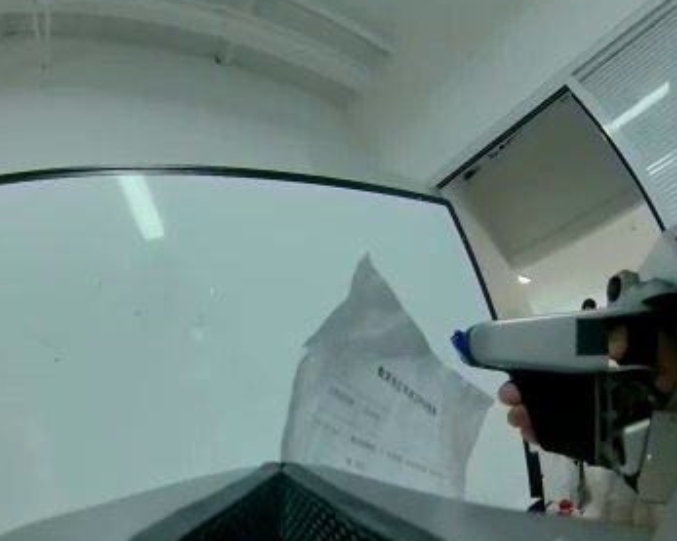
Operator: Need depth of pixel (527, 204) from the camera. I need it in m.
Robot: 2.838 metres
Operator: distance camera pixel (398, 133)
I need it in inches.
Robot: 74.9 inches
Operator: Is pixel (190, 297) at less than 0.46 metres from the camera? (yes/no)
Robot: yes
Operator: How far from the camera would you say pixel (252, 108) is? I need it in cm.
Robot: 161.0 centimetres
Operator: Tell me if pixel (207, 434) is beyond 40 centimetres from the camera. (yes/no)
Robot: no
